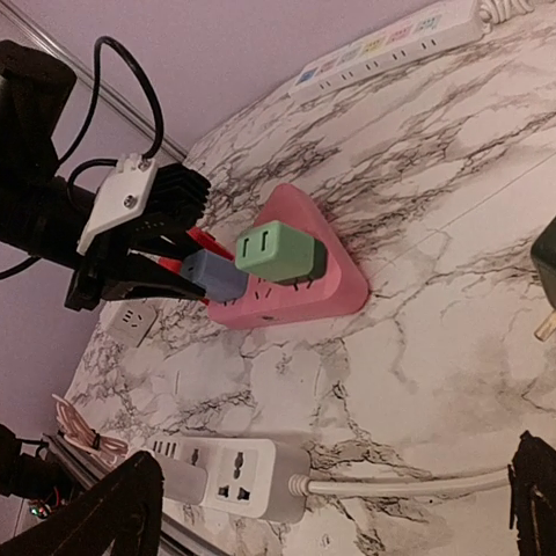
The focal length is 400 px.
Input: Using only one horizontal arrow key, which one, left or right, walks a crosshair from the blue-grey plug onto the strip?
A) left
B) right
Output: B)
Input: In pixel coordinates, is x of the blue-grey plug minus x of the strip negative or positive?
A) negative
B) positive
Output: A)
